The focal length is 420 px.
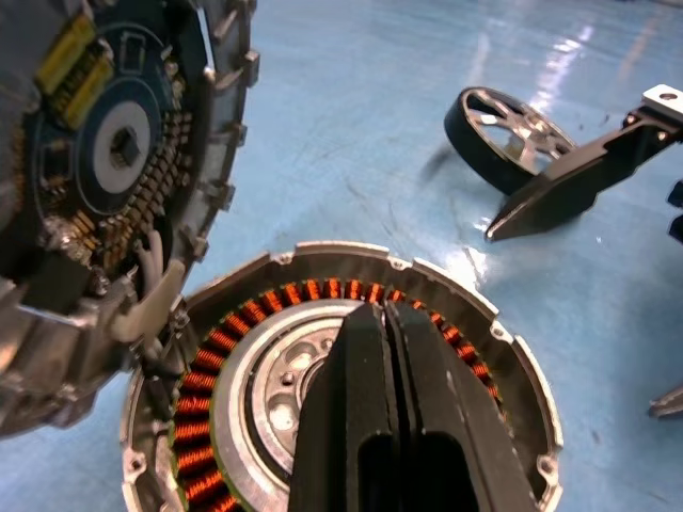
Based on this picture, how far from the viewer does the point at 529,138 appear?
21.0cm

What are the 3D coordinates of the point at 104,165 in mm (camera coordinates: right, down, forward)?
(-39, -16, 67)

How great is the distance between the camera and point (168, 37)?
0.240 feet

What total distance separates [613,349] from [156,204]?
0.520ft

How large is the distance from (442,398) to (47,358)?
0.06m

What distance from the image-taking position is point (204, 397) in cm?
9.8

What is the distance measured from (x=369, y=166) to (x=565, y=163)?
9.6cm

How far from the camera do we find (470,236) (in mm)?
190

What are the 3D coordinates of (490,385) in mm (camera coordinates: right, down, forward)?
(40, 33, 112)

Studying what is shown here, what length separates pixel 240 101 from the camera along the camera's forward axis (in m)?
0.10

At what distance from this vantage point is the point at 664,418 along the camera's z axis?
0.434 ft

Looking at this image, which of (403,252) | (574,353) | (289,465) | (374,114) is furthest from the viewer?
(374,114)

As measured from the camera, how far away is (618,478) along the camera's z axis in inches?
4.62

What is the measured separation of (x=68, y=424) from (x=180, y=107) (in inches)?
2.47

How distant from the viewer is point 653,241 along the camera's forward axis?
20.0 centimetres

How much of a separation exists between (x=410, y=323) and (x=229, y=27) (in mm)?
74

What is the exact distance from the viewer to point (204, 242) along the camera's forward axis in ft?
0.36

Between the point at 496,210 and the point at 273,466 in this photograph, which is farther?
the point at 496,210

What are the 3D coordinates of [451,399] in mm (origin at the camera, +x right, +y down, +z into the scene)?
(17, 21, 65)

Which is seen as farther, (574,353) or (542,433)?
(574,353)

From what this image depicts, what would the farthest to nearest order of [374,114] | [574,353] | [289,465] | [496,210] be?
[374,114] > [496,210] > [574,353] > [289,465]

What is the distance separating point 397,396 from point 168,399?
6.1 cm
